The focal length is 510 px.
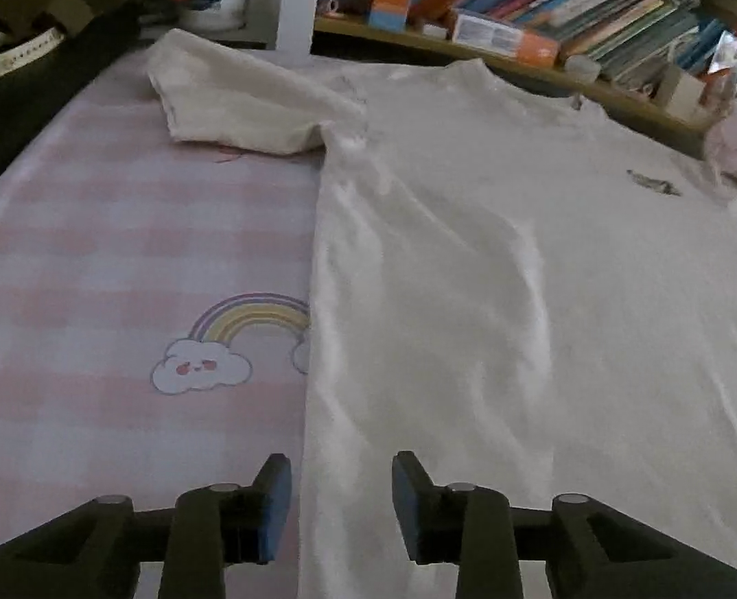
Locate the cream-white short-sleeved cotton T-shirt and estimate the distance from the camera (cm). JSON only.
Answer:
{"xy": [547, 307], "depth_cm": 27.4}

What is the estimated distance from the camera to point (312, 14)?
19.43 inches

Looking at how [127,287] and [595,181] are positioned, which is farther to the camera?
[595,181]

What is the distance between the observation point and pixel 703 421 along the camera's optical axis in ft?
0.776

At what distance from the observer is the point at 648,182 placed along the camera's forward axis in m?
0.466

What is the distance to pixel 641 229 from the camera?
1.257ft

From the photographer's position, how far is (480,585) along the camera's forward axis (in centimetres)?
6.4

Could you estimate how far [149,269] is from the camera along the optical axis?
23.3 cm

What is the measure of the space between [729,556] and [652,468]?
2.53 inches

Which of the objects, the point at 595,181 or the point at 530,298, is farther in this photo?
the point at 595,181

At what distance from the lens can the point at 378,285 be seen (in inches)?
9.99

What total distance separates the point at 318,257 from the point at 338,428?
0.318 feet

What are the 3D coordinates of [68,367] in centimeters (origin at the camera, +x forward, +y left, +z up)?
(18.4, 12.2, -2.6)

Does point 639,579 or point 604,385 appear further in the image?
point 604,385

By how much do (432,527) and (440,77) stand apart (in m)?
0.509

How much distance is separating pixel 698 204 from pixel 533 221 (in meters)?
0.288

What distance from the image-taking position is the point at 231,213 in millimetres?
277

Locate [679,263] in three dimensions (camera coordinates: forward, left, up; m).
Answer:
(0.360, -0.250, 0.034)
